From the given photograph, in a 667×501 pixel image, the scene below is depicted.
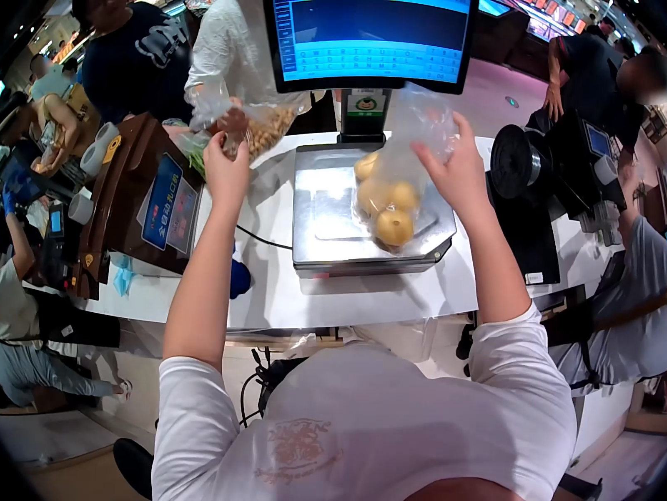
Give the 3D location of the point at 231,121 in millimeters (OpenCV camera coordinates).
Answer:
(-219, -273, 467)

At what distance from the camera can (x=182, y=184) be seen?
61.7 centimetres

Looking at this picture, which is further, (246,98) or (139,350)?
(139,350)

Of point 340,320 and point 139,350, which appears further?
point 139,350

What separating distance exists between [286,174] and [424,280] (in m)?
0.499

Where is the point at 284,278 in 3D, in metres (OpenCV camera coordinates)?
(-0.127, 0.073, 0.658)

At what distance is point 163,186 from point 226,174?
0.313 meters

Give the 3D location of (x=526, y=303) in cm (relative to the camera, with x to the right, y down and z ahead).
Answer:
(29.0, 8.3, 30.1)

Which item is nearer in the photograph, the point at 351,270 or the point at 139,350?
the point at 351,270

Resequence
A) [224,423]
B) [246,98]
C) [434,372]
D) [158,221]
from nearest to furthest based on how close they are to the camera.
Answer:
1. [224,423]
2. [158,221]
3. [246,98]
4. [434,372]

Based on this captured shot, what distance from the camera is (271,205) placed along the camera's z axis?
2.372ft

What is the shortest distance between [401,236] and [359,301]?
239mm

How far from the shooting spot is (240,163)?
37.3 cm

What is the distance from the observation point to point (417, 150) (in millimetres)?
314

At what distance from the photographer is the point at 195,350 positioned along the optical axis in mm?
272

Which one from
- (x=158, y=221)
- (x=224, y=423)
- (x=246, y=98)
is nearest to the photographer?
(x=224, y=423)

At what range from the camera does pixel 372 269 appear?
1.795ft

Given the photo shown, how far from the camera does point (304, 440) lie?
8.18 inches

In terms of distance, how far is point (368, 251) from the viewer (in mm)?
506

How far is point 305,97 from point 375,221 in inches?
24.04

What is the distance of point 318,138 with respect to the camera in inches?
30.26

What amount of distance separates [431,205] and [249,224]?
49.1 centimetres

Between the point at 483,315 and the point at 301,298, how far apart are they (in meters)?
0.433
